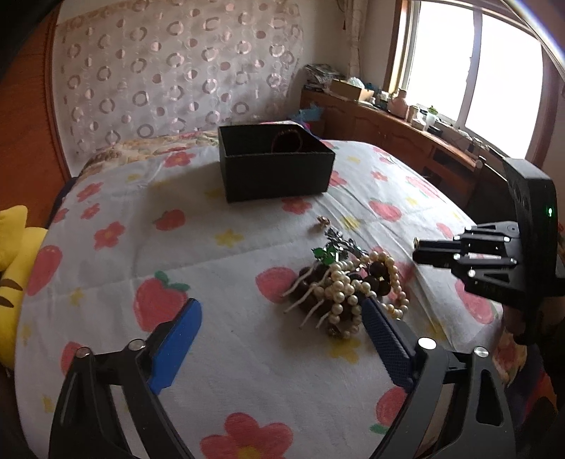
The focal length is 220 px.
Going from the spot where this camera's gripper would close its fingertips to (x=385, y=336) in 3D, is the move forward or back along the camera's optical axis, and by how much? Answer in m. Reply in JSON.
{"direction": "back", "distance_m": 0.055}

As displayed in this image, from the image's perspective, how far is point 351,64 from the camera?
150.3cm

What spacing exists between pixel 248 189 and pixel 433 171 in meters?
1.321

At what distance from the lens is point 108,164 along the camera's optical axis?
2.544ft

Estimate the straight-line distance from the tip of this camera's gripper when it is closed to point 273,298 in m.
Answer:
0.031

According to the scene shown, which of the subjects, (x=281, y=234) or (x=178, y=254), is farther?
(x=281, y=234)

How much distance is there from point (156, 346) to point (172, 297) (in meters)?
0.093

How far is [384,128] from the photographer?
4.188ft

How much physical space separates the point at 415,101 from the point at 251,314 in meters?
2.147

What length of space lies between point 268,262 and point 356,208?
0.460 feet

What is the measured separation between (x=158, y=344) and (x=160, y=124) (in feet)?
6.851

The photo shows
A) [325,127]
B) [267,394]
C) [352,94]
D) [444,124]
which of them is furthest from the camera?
[325,127]

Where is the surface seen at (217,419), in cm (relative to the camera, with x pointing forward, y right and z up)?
(9.2, -3.9, -10.6)

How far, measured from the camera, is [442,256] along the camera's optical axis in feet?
0.544

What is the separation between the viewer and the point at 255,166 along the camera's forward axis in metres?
0.215

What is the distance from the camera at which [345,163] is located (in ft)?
1.182

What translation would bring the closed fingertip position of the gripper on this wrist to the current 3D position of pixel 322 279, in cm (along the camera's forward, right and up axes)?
(2.4, 3.0, 0.6)

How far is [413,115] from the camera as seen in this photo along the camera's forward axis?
120.3cm

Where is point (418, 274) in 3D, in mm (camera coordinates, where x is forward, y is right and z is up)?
(190, 140, -35)

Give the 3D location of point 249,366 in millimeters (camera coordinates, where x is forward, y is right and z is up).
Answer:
(121, -21, -80)

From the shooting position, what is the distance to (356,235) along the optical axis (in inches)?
8.74

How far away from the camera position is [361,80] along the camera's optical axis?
1.636m

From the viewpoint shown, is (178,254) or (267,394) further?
(178,254)

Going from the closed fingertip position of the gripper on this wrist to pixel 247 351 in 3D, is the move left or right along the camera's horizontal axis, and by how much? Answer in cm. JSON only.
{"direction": "left", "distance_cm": 2.3}

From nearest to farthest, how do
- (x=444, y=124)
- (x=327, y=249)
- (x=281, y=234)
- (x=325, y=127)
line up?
(x=327, y=249) < (x=281, y=234) < (x=444, y=124) < (x=325, y=127)

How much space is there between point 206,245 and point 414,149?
4.717 feet

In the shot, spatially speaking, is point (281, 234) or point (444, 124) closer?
point (281, 234)
